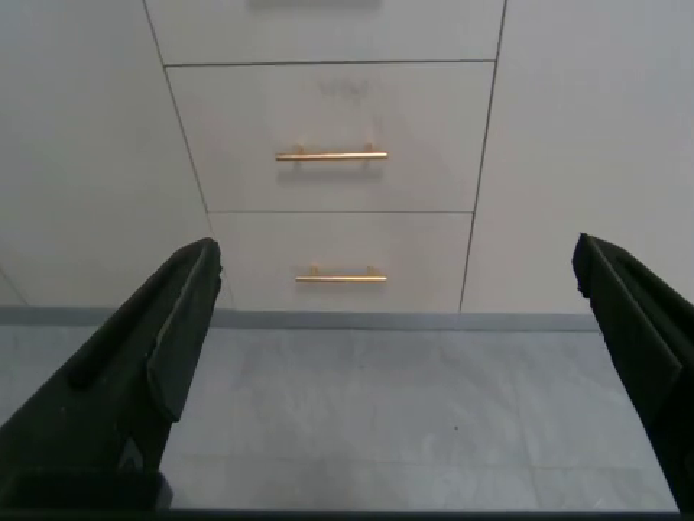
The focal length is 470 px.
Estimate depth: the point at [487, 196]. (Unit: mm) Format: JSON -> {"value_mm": 716}
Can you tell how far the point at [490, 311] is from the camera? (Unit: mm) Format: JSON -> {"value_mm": 898}
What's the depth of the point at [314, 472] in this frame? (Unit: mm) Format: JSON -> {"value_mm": 786}
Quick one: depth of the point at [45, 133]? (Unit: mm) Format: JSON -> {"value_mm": 686}
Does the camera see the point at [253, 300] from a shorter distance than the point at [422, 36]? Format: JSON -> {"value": false}
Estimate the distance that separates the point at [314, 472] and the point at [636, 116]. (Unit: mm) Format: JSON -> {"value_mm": 721}
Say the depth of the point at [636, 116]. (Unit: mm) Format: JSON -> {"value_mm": 617}
